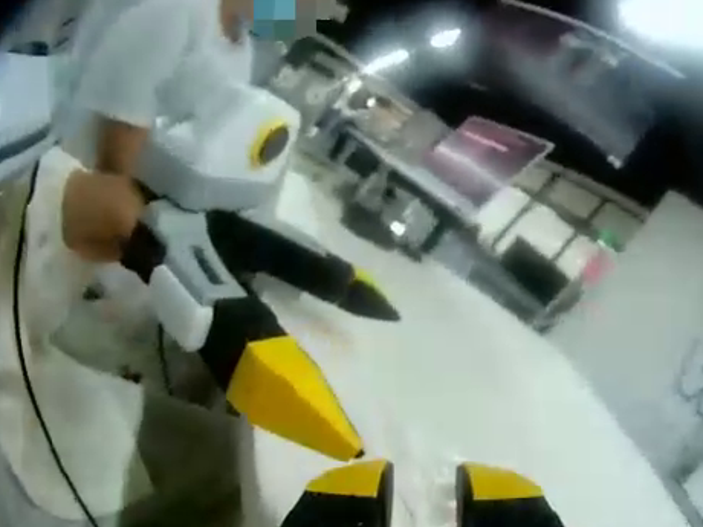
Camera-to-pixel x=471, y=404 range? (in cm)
26.3

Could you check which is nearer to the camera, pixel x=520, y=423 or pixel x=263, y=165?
pixel x=263, y=165

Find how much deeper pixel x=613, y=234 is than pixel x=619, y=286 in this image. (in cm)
49.4

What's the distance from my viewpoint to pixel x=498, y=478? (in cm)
7.7

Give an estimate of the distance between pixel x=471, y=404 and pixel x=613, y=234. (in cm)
371.0

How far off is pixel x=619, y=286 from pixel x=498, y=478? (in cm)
320.9

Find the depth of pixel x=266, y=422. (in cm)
10.3

